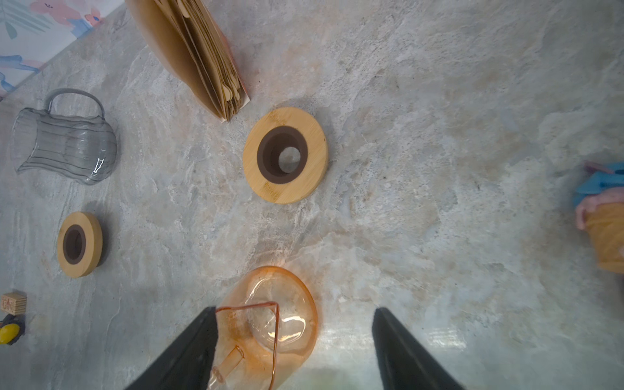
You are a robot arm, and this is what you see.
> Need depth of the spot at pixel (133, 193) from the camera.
14.0 inches
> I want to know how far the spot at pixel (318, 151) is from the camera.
8.9 inches
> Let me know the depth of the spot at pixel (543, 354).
6.9 inches
